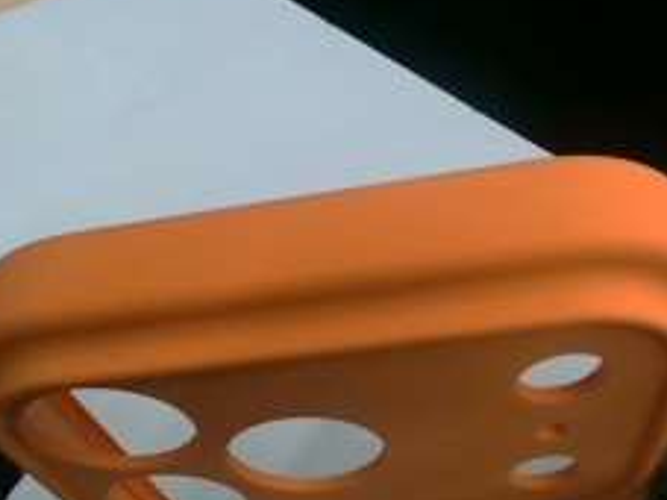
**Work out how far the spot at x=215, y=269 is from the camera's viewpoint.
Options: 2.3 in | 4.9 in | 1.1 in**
2.3 in

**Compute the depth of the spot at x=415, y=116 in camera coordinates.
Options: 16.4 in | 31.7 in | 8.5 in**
16.4 in

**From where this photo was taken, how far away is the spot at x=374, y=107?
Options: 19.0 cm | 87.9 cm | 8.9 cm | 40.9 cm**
40.9 cm

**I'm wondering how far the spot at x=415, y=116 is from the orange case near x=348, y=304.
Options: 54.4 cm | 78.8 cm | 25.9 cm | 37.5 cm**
37.5 cm

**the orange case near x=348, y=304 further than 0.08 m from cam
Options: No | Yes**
No

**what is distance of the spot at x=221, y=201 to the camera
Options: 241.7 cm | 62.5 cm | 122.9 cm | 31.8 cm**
31.8 cm

